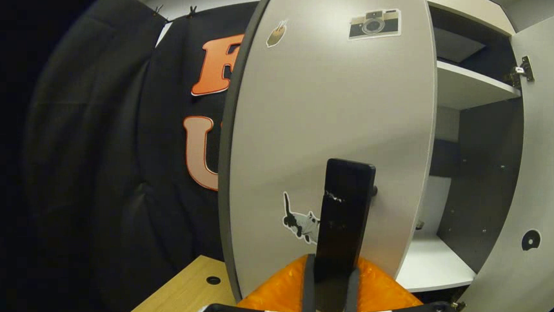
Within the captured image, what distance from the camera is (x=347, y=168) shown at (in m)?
0.089

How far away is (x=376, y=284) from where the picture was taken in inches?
2.79

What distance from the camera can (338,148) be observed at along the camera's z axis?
0.350 ft

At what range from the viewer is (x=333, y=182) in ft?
0.313

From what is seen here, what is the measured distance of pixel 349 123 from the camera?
102mm

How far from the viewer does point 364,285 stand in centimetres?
7.2

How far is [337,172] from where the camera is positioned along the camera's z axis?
0.093 meters

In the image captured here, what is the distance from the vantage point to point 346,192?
9.0 centimetres
